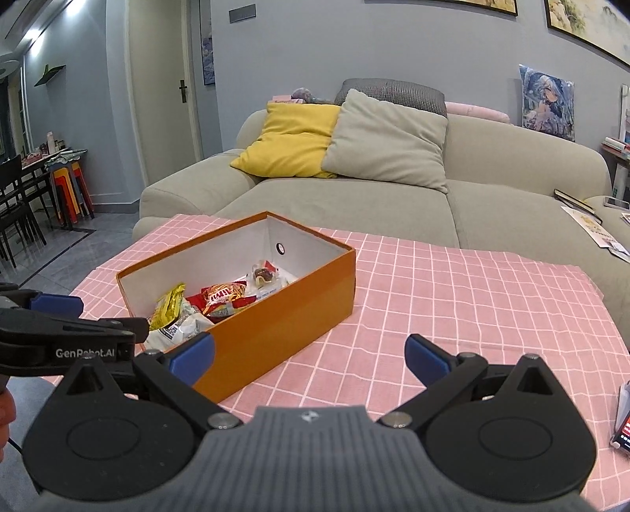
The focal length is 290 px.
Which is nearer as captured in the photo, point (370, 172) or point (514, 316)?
point (514, 316)

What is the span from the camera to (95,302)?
47.8 centimetres

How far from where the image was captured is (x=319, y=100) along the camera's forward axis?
1244 millimetres

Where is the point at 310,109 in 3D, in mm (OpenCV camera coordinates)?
(-3, -649, 1106)

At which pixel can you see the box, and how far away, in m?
(283, 327), 0.345 m

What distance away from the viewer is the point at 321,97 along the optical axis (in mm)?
1304

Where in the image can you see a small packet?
[623, 418]

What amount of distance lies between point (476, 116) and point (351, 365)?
127.2cm

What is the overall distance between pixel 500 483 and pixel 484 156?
1297mm

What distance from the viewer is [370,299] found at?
0.471 meters

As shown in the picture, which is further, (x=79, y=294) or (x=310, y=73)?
(x=310, y=73)

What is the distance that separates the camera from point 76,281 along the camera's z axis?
1.284 metres

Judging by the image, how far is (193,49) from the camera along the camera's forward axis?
2.142 m

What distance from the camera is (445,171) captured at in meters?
1.075

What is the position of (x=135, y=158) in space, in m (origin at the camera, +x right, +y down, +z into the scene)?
(-1.434, -0.874, 1.995)

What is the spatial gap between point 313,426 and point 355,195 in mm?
850

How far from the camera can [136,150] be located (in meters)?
1.968

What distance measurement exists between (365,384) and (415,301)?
181mm

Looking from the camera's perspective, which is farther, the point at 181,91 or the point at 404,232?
the point at 181,91
